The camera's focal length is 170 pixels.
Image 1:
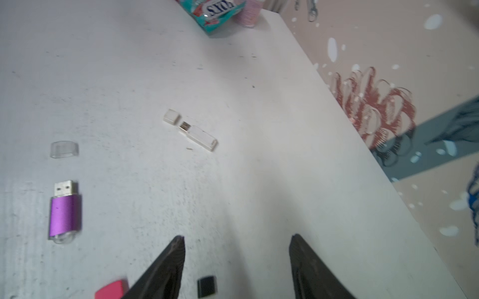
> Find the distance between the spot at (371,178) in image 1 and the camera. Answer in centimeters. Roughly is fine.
36 centimetres
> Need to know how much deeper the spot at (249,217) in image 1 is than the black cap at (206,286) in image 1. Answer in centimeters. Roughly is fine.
5 centimetres
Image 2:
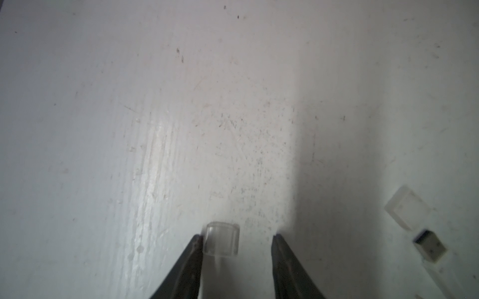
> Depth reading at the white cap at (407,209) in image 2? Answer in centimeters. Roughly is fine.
11 centimetres
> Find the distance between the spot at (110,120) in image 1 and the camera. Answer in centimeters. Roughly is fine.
21 centimetres
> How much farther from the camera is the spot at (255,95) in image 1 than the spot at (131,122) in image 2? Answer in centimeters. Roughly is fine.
23 centimetres
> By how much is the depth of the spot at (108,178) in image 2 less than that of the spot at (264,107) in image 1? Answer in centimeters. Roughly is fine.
23 centimetres
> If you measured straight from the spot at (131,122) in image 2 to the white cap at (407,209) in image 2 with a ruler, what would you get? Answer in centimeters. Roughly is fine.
18 centimetres
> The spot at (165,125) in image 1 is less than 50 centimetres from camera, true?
Yes
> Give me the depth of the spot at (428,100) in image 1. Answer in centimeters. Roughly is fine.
35 centimetres
